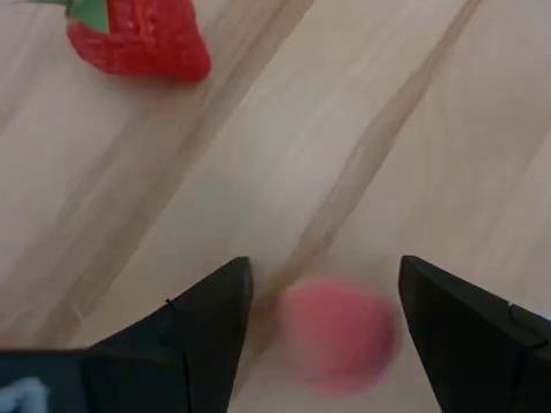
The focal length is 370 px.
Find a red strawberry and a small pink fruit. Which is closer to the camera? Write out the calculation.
Red strawberry: at (137, 34), depth ≈ 8.3 cm
Small pink fruit: at (338, 333), depth ≈ 11.3 cm
Compare the depths: 8.3 < 11.3
Closer: red strawberry
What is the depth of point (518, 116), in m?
0.130
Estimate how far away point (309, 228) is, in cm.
11.3
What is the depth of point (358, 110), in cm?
11.8
